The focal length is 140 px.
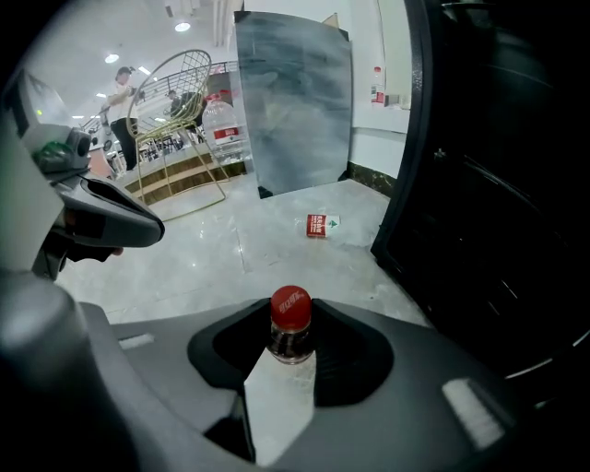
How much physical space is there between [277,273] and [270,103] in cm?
59.1

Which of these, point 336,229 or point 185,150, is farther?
point 185,150

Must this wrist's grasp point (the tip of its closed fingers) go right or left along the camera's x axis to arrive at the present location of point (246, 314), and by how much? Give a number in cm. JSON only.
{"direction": "left", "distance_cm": 1.9}

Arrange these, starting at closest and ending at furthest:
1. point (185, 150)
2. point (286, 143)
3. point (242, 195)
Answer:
1. point (286, 143)
2. point (242, 195)
3. point (185, 150)

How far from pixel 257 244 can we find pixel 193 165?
1244 millimetres

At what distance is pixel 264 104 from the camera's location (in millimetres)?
412

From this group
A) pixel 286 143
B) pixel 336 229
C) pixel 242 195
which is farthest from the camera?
pixel 242 195

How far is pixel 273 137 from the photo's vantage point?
50.3 cm

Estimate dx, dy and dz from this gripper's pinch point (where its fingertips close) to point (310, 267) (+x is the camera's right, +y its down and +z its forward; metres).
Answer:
(0.049, 0.042, 0.222)

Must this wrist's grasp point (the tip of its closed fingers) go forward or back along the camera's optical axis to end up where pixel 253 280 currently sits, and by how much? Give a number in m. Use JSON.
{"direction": "forward", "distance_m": 0.203}

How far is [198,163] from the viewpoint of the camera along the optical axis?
1084mm

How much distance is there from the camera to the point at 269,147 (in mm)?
522

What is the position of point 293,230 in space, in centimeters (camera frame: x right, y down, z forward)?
(0.2, 0.7, 44.1)

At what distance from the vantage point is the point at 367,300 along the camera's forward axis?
25.0 cm

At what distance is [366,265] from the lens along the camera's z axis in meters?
0.317

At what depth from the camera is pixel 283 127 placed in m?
0.492

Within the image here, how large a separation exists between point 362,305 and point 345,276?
0.252 ft

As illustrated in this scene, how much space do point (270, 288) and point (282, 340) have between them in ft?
0.701

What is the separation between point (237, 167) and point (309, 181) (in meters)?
0.635

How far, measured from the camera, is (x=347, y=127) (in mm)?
585

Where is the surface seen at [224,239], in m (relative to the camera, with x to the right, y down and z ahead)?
(-0.228, 0.035, 0.434)

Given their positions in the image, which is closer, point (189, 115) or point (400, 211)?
point (400, 211)

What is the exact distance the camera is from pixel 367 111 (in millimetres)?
492

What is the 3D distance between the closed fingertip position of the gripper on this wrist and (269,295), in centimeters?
19.9

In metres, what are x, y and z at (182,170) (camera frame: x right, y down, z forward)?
(-1.043, -0.552, 1.045)

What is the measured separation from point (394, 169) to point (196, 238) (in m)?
0.859

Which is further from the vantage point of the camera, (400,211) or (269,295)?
(269,295)
